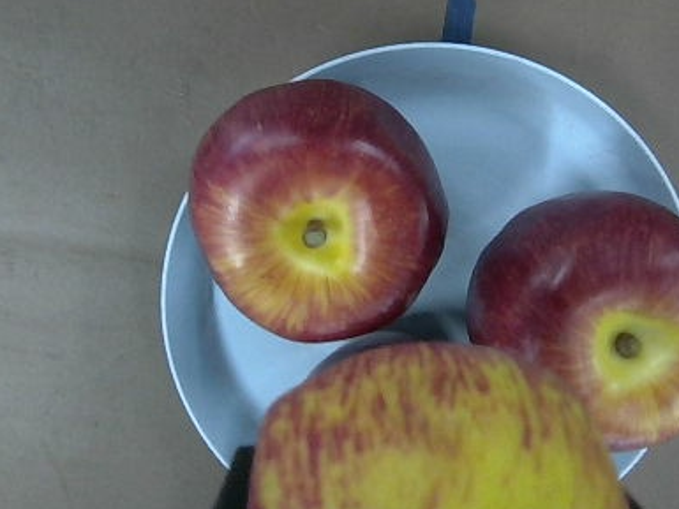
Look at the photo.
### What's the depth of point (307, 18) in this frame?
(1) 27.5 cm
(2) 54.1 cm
1

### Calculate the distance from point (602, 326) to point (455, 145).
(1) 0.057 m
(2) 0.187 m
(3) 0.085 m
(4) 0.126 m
3

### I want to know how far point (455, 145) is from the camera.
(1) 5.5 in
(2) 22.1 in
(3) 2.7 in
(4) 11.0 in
4

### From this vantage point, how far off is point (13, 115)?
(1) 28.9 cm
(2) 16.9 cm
1

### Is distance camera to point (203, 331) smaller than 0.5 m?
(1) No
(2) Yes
2

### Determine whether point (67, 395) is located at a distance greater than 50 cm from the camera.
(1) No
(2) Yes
1

